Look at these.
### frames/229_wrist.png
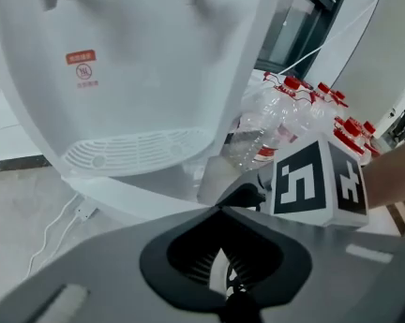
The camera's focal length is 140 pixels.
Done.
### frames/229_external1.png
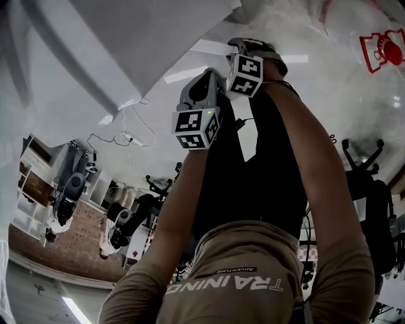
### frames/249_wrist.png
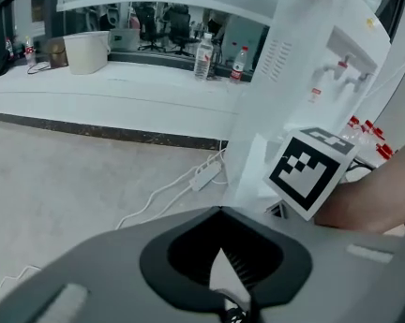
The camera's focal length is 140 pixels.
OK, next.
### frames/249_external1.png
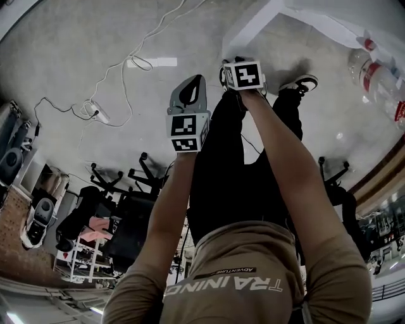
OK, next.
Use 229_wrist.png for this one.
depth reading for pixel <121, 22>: 8.9 cm
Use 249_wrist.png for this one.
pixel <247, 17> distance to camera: 59.8 cm
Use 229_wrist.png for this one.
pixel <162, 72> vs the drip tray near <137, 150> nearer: pixel <162, 72>
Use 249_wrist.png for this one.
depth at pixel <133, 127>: 73.9 cm
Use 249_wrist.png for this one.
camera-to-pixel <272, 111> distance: 36.0 cm
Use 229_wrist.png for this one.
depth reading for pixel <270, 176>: 14.5 cm
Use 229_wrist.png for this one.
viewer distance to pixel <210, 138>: 24.2 cm
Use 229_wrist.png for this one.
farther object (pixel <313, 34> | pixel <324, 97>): pixel <313, 34>
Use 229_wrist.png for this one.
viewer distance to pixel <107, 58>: 11.4 cm
